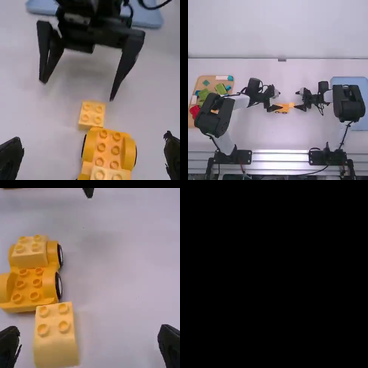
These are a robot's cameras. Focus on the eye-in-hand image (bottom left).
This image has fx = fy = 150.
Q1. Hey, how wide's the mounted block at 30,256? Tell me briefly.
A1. Just about 0.034m.

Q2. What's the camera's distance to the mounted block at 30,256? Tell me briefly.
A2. Approximately 0.152m.

